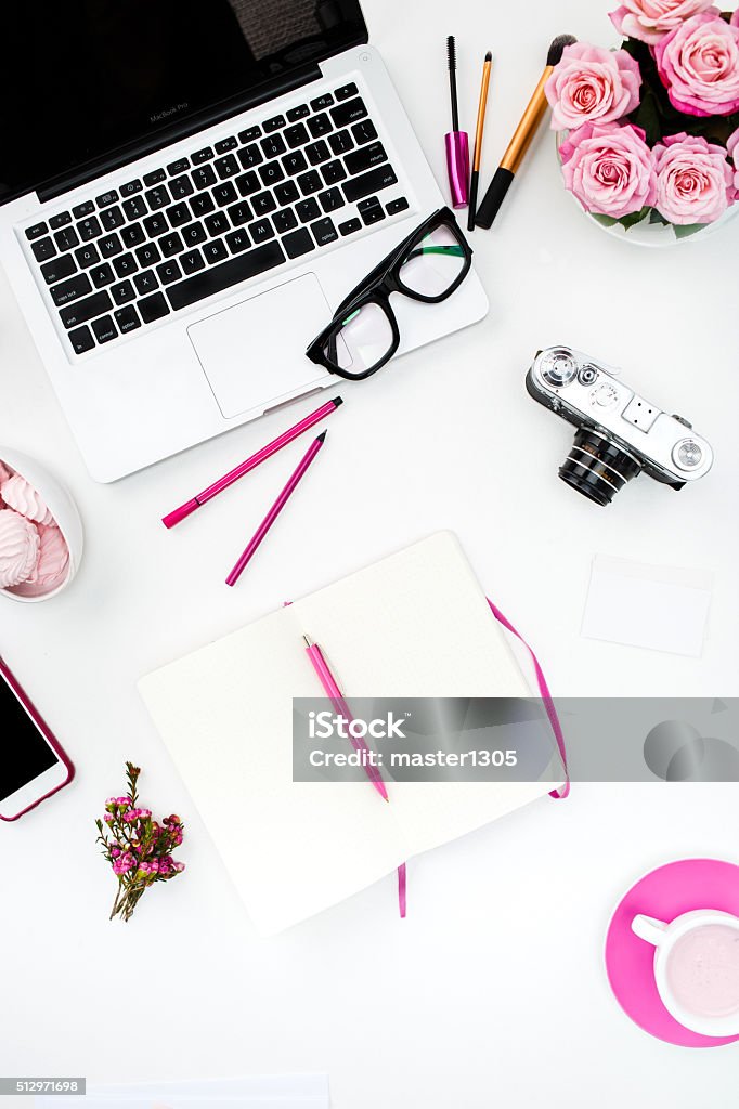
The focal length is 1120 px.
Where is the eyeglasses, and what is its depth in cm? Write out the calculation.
Pixel: (372, 305)
Opposite edges: (327, 369), (458, 227)
Size in the image = √((458 - 327)² + (369 - 227)²) = 193 px
True size ≈ 14.3 cm
Distance = focal length × true size / size in the image = 1120 × 14.3 / 193 = 83.0 cm
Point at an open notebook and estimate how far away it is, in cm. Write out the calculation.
Pixel: (368, 657)
Opposite edges: (225, 864), (471, 571)
Size in the image = √((471 - 225)² + (864 - 571)²) = 383 px
True size ≈ 29.2 cm
Distance = focal length × true size / size in the image = 1120 × 29.2 / 383 = 85.4 cm
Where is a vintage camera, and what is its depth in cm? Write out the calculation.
Pixel: (612, 428)
Opposite edges: (530, 368), (686, 481)
Size in the image = √((686 - 530)² + (481 - 368)²) = 193 px
True size ≈ 13.6 cm
Distance = focal length × true size / size in the image = 1120 × 13.6 / 193 = 78.9 cm
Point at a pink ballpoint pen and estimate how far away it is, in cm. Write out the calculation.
Pixel: (250, 464)
Opposite edges: (165, 525), (339, 400)
Size in the image = √((339 - 165)² + (525 - 400)²) = 214 px
True size ≈ 16.5 cm
Distance = focal length × true size / size in the image = 1120 × 16.5 / 214 = 86.4 cm
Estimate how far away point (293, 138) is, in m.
0.826
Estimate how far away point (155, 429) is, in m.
0.841
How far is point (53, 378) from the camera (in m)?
0.843
